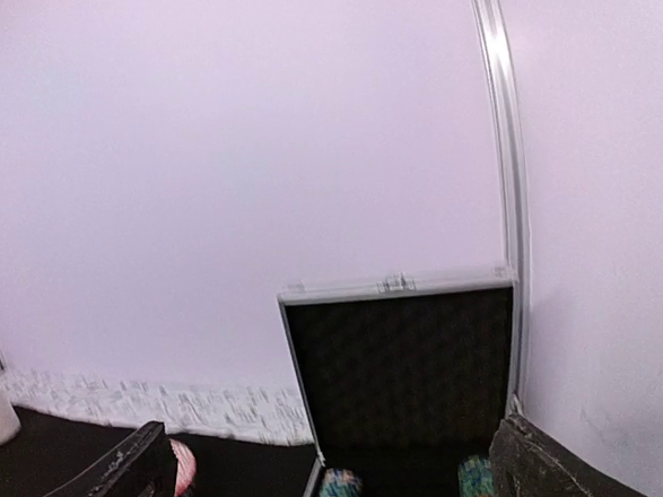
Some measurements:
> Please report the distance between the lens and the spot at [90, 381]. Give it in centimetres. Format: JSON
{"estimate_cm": 66.9}
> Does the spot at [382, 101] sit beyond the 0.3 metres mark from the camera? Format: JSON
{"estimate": true}
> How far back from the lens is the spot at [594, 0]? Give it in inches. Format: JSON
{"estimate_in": 7.8}
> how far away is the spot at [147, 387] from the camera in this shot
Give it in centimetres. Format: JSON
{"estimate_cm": 64.0}
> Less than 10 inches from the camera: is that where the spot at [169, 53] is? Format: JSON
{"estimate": false}
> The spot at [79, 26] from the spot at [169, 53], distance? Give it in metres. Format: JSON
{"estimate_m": 0.236}
